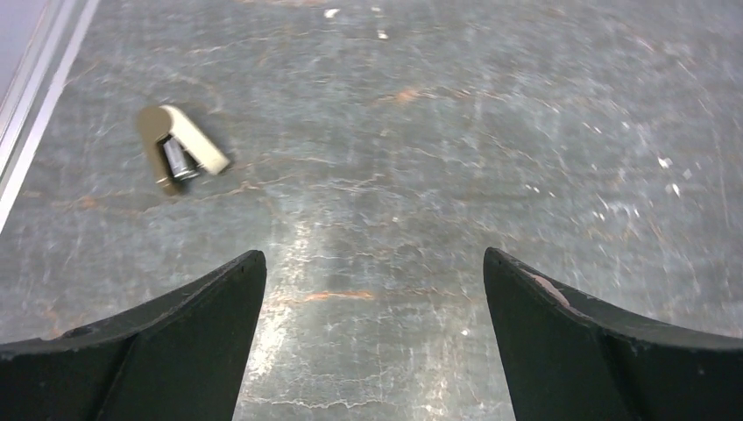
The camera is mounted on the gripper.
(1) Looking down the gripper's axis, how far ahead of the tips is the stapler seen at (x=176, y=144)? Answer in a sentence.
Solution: The along-axis distance from the fingertips to the stapler seen at (x=176, y=144) works out to 141 mm.
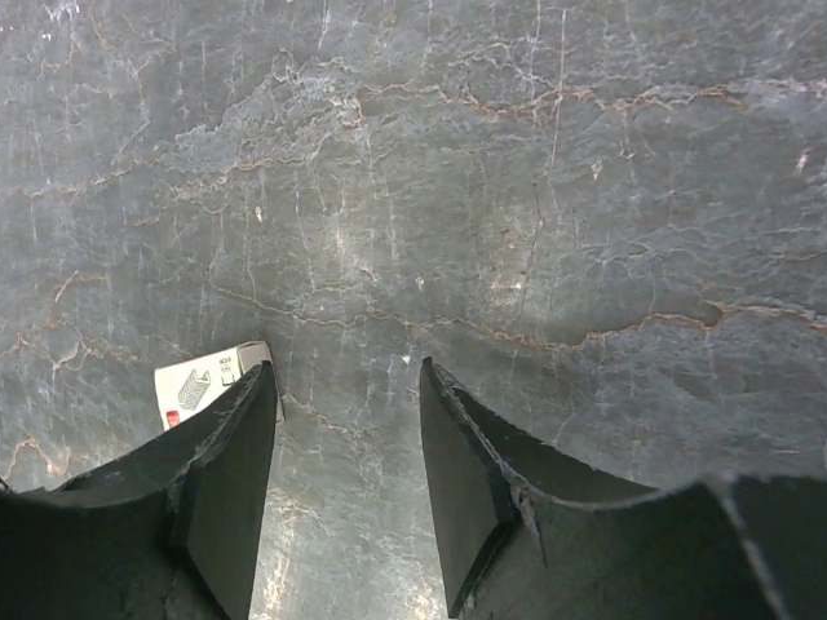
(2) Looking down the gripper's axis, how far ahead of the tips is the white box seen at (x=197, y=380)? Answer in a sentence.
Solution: The along-axis distance from the fingertips to the white box seen at (x=197, y=380) works out to 32 mm.
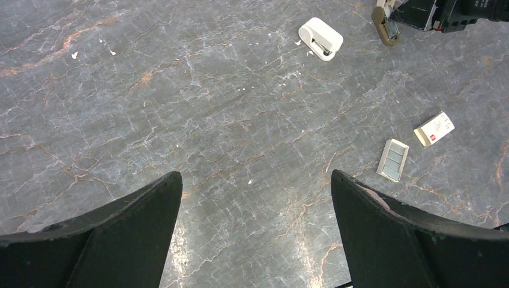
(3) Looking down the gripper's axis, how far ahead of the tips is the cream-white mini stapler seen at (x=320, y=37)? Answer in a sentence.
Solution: The along-axis distance from the fingertips to the cream-white mini stapler seen at (x=320, y=37) works out to 276 mm.
